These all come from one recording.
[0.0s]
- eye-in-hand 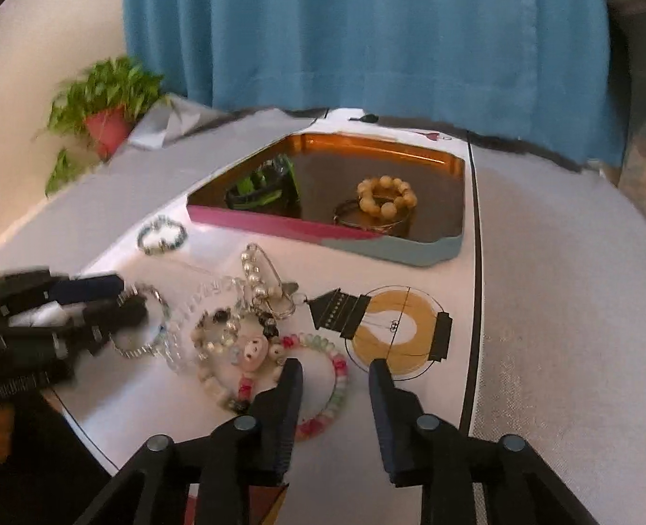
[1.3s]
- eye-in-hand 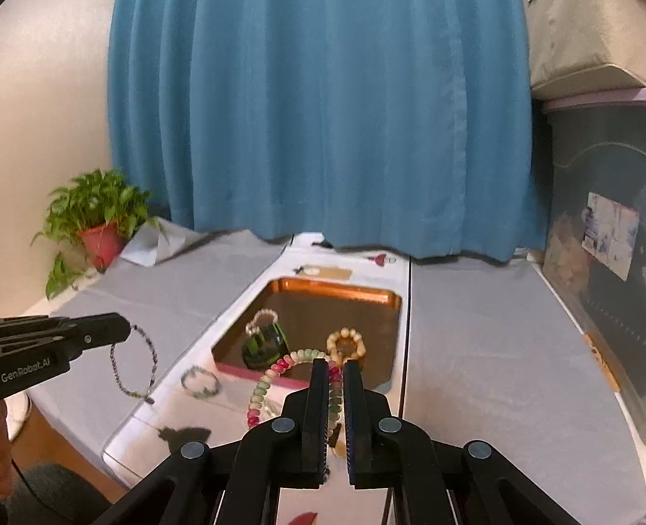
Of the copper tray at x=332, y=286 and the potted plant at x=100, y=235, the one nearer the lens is the copper tray.
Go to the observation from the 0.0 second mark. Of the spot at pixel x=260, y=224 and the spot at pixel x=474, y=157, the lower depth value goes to the spot at pixel x=260, y=224.
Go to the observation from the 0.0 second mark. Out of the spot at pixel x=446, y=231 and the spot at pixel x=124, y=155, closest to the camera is the spot at pixel x=446, y=231.
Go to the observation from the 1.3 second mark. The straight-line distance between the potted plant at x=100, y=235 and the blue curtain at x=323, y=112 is 67.2 cm.
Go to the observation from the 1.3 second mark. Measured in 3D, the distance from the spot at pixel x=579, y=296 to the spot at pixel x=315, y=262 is 59.1 cm.
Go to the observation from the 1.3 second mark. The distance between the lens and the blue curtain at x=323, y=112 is 61.9 cm.
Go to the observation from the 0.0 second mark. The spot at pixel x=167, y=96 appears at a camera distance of 55.5 cm.
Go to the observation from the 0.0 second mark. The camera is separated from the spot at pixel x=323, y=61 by 53.5 cm.
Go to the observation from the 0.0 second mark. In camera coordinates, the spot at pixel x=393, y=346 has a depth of 13.7 cm.
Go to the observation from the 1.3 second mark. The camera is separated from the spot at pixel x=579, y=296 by 40.9 cm.
